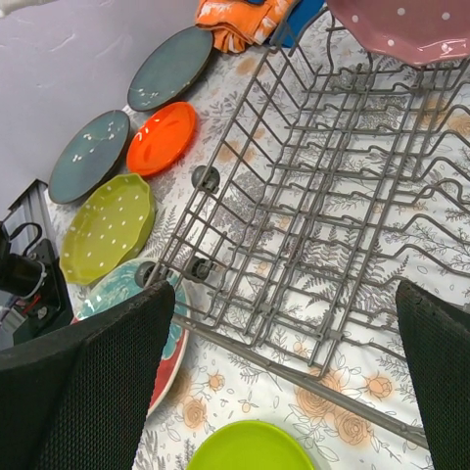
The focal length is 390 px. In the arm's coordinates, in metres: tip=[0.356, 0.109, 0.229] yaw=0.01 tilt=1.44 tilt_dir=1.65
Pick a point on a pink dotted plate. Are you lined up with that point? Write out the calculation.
Pink dotted plate: at (416, 31)
Spot straight below the gripper: (407, 385)
Error right in the picture ≈ 0.077 m
Error up in the picture ≈ 0.295 m
Picture right, in the arm's axes = (cos(yaw), sin(yaw)) = (cos(0.01), sin(0.01)) = (1.000, 0.010)
Picture up, in the arm's axes = (-sin(yaw), cos(yaw)) = (-0.010, 1.000)
Move = error right × picture right + error up × picture up = 0.077 × (1.000, 0.010) + 0.295 × (-0.010, 1.000) = (0.074, 0.296) m
Target = tip + move = (0.356, 0.109) + (0.074, 0.296) = (0.430, 0.405) m
Length of the move = √(0.074² + 0.296²) = 0.305 m
Lined up (within 0.02 m)? 0.305 ≥ 0.02, so no
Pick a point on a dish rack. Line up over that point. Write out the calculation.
Dish rack: at (379, 171)
Spot straight below the gripper: (407, 385)
Error right in the picture ≈ 0.006 m, ignoring height (the point only appears left of the landing spot because of the viewpoint)
Error up in the picture ≈ 0.218 m
Picture right, in the arm's axes = (cos(yaw), sin(yaw)) = (cos(0.01), sin(0.01)) = (1.000, 0.010)
Picture up, in the arm's axes = (-sin(yaw), cos(yaw)) = (-0.010, 1.000)
Move = error right × picture right + error up × picture up = 0.006 × (1.000, 0.010) + 0.218 × (-0.010, 1.000) = (0.004, 0.218) m
Target = tip + move = (0.356, 0.109) + (0.004, 0.218) = (0.360, 0.327) m
Length of the move = √(0.004² + 0.218²) = 0.218 m
Already lined up (within 0.02 m)? 0.218 ≥ 0.02, so no
